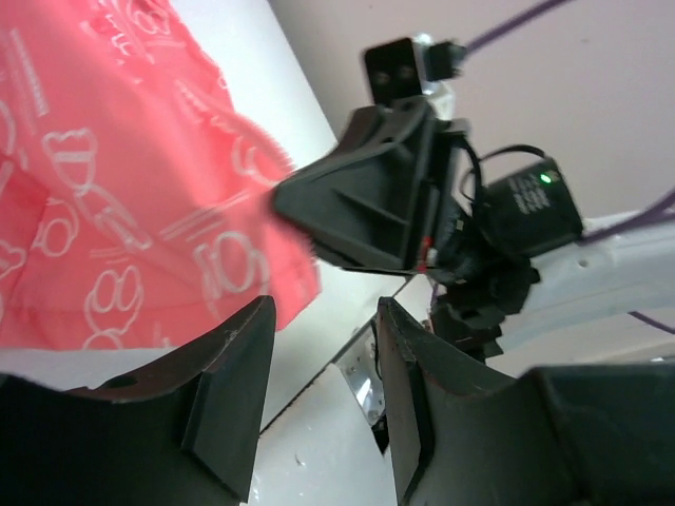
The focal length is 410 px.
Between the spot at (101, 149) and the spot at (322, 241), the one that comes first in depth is the spot at (101, 149).
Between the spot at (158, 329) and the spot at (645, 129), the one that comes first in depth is the spot at (158, 329).
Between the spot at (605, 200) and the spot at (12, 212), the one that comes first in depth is the spot at (12, 212).
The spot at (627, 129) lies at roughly 62 centimeters from the camera.
